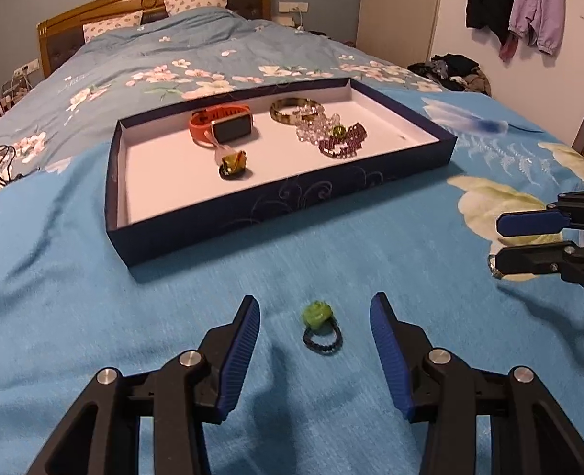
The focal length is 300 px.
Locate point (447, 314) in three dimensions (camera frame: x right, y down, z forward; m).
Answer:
(0.087, 0.045, 0.146)

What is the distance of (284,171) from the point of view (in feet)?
0.776

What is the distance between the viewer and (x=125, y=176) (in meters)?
0.231

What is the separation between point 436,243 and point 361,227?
0.054 metres

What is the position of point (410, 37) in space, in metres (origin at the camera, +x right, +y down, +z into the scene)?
(0.847, -1.471, 1.672)

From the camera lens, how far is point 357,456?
0.321 feet

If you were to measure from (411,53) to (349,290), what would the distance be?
225.1cm

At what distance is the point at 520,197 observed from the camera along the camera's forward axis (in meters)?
0.223

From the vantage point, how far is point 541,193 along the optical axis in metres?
0.230

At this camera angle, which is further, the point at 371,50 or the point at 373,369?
the point at 371,50

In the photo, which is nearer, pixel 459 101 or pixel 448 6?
pixel 459 101

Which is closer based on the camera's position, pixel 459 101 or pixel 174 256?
pixel 174 256

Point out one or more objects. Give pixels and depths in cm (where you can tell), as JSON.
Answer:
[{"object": "watch", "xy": [224, 126], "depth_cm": 25.3}, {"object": "soft bed", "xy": [48, 300]}, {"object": "tray", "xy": [260, 202], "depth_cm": 18.2}, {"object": "green ring", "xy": [318, 321]}]

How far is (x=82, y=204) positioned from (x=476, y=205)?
33.6cm

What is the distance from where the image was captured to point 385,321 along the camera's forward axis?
0.321ft

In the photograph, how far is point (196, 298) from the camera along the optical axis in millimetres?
154

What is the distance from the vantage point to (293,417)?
11.2cm

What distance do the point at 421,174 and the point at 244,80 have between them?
558mm
